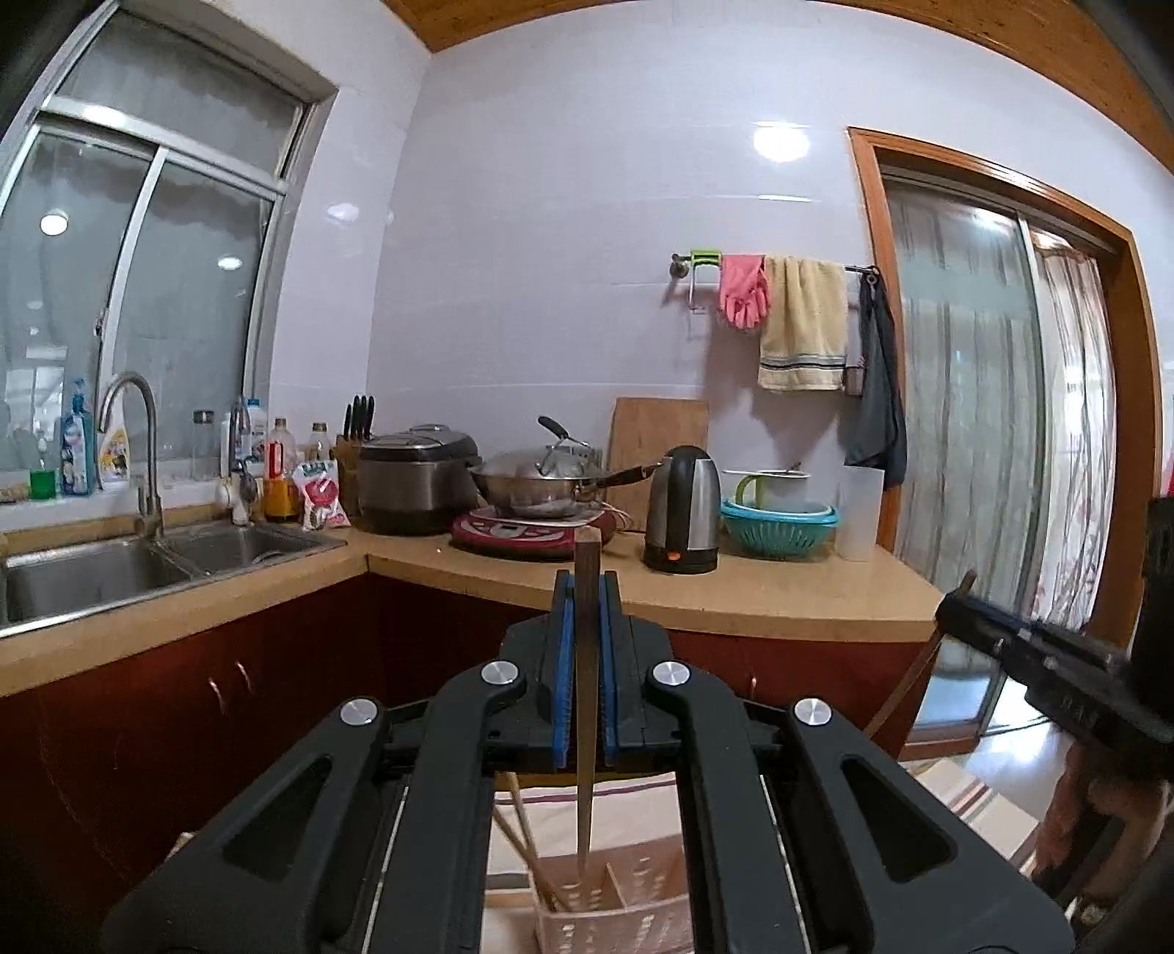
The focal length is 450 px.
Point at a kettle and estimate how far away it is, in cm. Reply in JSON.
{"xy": [684, 511], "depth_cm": 80.4}
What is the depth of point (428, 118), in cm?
141.6
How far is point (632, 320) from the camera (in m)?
1.236
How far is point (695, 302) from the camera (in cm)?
117.7
